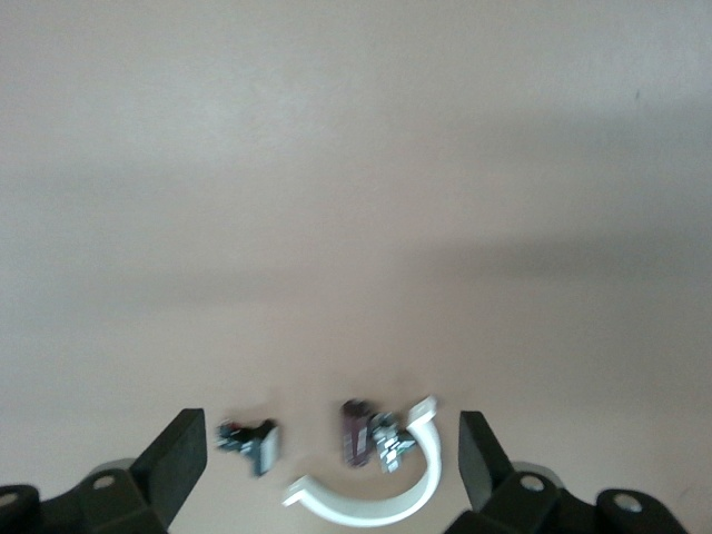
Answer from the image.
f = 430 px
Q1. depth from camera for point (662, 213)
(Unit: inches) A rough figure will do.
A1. ~13 in.

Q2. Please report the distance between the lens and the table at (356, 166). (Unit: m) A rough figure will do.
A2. ~0.36 m.

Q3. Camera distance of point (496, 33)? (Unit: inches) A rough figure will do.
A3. ~12 in.

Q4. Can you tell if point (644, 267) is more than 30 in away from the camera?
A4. No.

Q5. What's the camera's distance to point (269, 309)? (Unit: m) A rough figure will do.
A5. ~0.41 m.

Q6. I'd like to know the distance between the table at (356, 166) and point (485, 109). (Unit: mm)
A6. ~110 mm.

